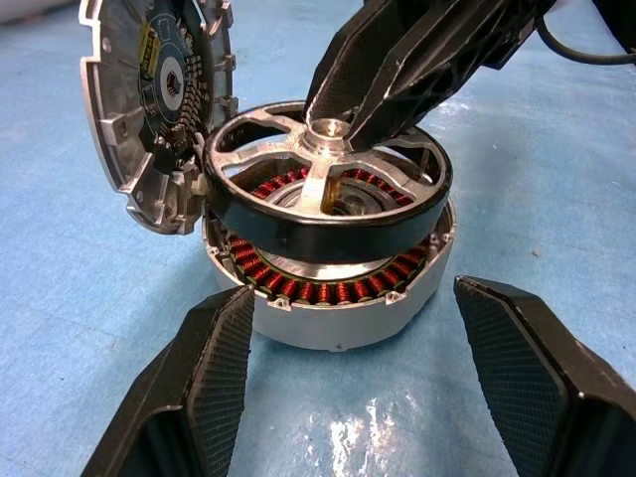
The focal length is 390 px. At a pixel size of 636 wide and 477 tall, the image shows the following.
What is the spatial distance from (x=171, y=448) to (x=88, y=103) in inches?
2.60

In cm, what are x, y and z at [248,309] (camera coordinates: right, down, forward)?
(-1.8, 1.8, 10.5)

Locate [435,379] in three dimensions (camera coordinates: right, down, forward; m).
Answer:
(0.040, 0.047, 0.132)

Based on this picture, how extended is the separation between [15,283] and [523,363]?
18.0 cm

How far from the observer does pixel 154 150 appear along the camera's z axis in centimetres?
10.7

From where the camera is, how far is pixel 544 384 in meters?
0.07

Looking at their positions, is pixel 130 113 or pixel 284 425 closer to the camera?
pixel 130 113

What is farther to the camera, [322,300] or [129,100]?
[322,300]

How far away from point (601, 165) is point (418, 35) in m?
0.18

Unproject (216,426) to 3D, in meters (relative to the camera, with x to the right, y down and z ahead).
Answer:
(-0.019, 0.034, 0.071)

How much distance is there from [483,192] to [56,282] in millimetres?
200

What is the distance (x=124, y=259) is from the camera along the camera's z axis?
16.7 centimetres

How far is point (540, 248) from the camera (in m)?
0.17

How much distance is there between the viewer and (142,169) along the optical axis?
94 mm

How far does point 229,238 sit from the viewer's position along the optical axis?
0.455 ft

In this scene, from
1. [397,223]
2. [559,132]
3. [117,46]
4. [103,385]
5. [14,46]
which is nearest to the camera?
[117,46]

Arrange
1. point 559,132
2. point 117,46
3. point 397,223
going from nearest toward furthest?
1. point 117,46
2. point 397,223
3. point 559,132

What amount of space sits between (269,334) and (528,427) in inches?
3.02

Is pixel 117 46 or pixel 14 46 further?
pixel 14 46

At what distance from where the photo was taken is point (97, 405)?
0.12 meters

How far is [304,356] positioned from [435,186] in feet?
0.23

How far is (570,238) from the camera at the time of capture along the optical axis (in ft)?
0.59

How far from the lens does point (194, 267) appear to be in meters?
0.17
